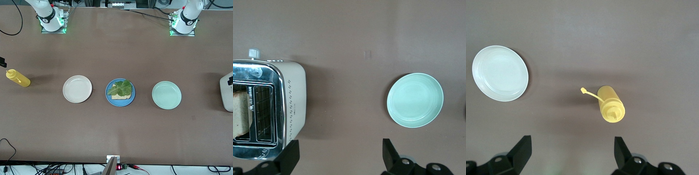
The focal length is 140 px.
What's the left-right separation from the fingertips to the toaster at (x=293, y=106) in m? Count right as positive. -0.142
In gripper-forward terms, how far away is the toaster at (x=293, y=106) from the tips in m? 0.210
